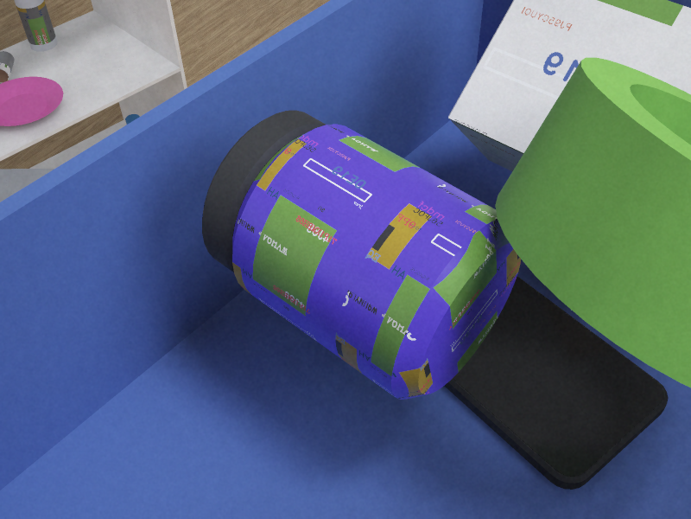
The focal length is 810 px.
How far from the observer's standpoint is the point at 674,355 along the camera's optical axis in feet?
0.662

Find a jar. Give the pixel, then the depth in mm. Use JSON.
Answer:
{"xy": [360, 250], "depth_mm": 246}

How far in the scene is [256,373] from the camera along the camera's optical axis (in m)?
0.363

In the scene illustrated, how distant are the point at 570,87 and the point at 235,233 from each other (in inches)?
4.54

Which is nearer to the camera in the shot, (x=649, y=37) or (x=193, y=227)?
(x=649, y=37)

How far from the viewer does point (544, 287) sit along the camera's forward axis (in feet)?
1.293

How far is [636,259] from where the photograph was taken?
19.9 centimetres

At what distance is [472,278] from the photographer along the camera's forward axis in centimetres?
24.2

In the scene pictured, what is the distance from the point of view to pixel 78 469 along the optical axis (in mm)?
332

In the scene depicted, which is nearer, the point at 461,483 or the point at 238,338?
the point at 461,483

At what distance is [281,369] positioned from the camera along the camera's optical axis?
0.364 metres

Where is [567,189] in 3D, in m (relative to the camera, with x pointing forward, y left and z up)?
(0.213, -0.058, 0.018)

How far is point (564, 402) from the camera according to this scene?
13.36 inches

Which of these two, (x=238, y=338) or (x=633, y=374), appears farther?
(x=238, y=338)

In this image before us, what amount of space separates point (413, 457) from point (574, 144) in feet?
0.545

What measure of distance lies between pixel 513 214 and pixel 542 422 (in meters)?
0.133

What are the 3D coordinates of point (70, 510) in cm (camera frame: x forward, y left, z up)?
(32.0, 10.9, -9.9)

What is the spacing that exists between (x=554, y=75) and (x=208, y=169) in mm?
145
